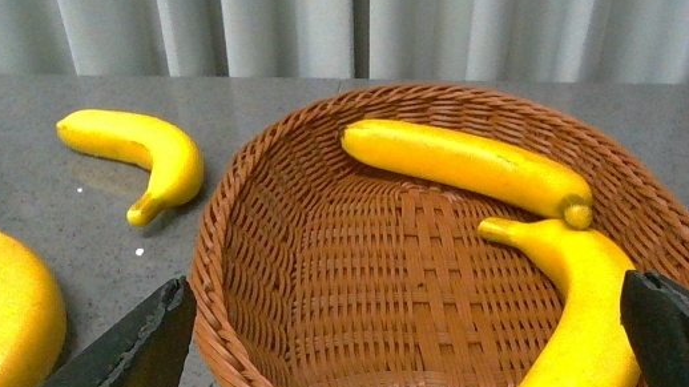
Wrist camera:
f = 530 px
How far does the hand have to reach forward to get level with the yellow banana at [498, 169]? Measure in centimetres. approx. 23.4 centimetres
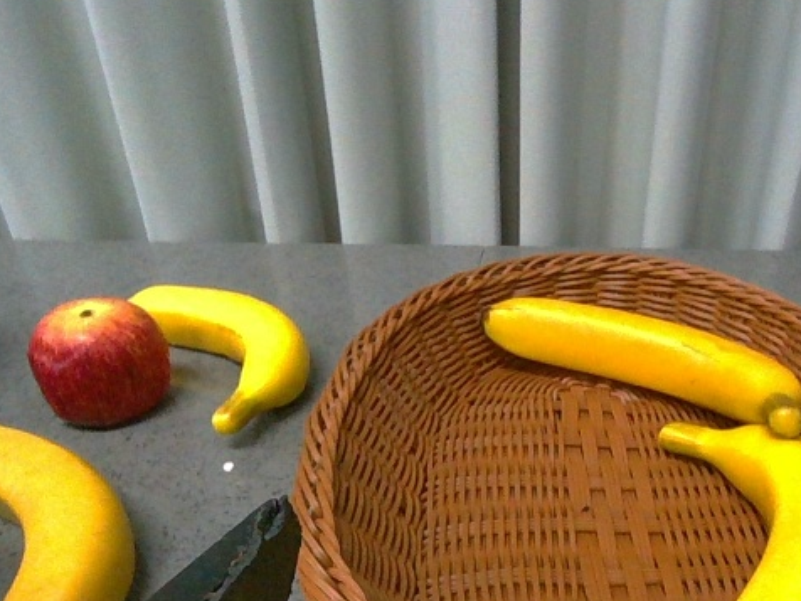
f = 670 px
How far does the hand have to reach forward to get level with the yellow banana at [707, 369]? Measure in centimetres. approx. 22.2 centimetres
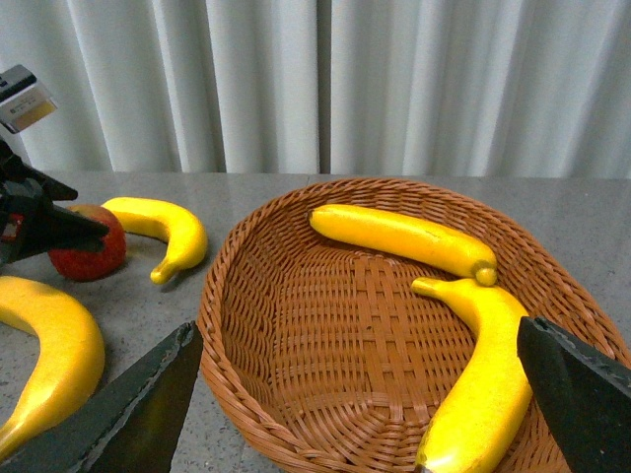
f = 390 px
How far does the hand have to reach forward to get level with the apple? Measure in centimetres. approx. 23.0 centimetres
